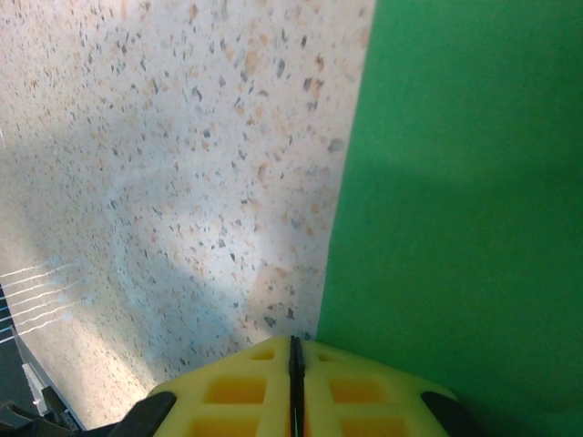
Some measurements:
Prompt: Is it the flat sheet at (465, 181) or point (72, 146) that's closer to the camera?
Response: The flat sheet at (465, 181).

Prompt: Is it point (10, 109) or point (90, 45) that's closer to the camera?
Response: Point (90, 45).

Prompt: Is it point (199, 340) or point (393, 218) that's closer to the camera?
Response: Point (393, 218).

